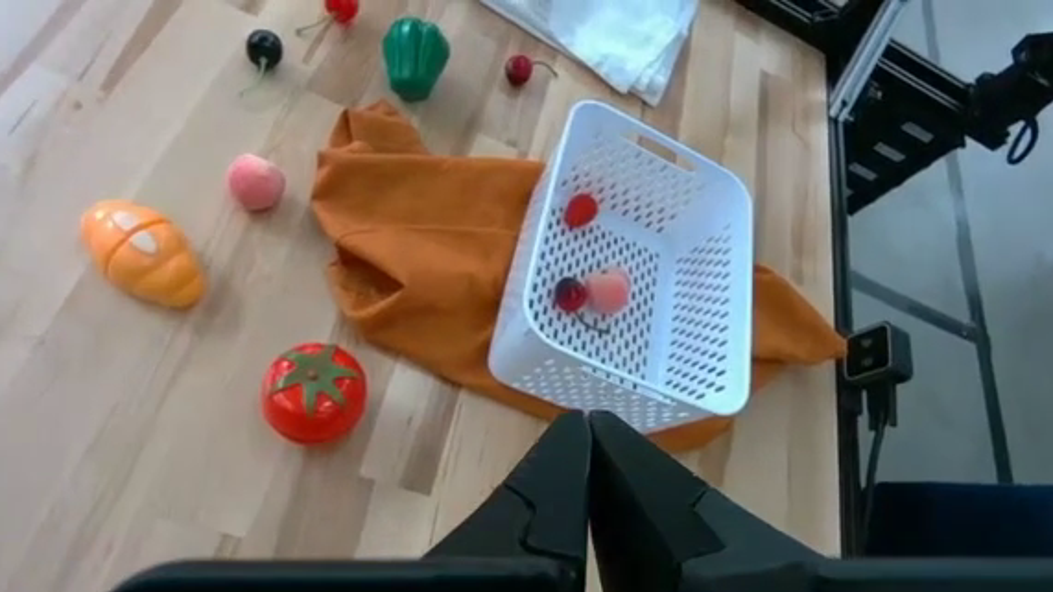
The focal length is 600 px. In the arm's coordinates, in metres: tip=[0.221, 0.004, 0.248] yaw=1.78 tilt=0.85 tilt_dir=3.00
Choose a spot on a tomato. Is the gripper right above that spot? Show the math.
Tomato: pixel (314, 378)
Going straight down, the gripper lands at: (388, 555)
Error right in the image: about -0.053 m
Error up in the image: about 0.081 m
Image right, in the arm's axes = (cos(yaw), sin(yaw)) = (cos(1.78), sin(1.78)) = (-0.208, 0.978)
Image up, in the arm's axes = (-sin(yaw), cos(yaw)) = (-0.978, -0.208)
Move = error right * image right + error up * image up = -0.053 * (-0.208, 0.978) + 0.081 * (-0.978, -0.208) = (-0.068, -0.069) m
Goal = tip + move = (0.221, 0.004) + (-0.068, -0.069) = (0.153, -0.065) m
Distance to move = sqrt((-0.068)^2 + (-0.069)^2) = 0.097 m
Lined up (within 0.02 m)? 0.097 >= 0.02, so no
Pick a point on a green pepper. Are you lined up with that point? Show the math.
Green pepper: pixel (414, 39)
Going straight down, the gripper lands at: (388, 555)
Error right in the image: about -0.026 m, after correcting for the viewing angle (in raw pixels, the point is right of the landing spot)
Error up in the image: about 0.347 m
Image right, in the arm's axes = (cos(yaw), sin(yaw)) = (cos(1.78), sin(1.78)) = (-0.208, 0.978)
Image up, in the arm's axes = (-sin(yaw), cos(yaw)) = (-0.978, -0.208)
Move = error right * image right + error up * image up = -0.026 * (-0.208, 0.978) + 0.347 * (-0.978, -0.208) = (-0.334, -0.098) m
Goal = tip + move = (0.221, 0.004) + (-0.334, -0.098) = (-0.113, -0.094) m
Distance to move = sqrt((-0.334)^2 + (-0.098)^2) = 0.348 m
Lined up (within 0.02 m)? 0.348 >= 0.02, so no
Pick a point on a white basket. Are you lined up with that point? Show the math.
White basket: pixel (544, 362)
Going straight down, the gripper lands at: (388, 555)
Error right in the image: about 0.063 m
Error up in the image: about 0.096 m
Image right, in the arm's axes = (cos(yaw), sin(yaw)) = (cos(1.78), sin(1.78)) = (-0.208, 0.978)
Image up, in the arm's axes = (-sin(yaw), cos(yaw)) = (-0.978, -0.208)
Move = error right * image right + error up * image up = 0.063 * (-0.208, 0.978) + 0.096 * (-0.978, -0.208) = (-0.107, 0.042) m
Goal = tip + move = (0.221, 0.004) + (-0.107, 0.042) = (0.114, 0.046) m
Distance to move = sqrt((-0.107)^2 + 0.042^2) = 0.115 m
Lined up (within 0.02 m)? 0.115 >= 0.02, so no
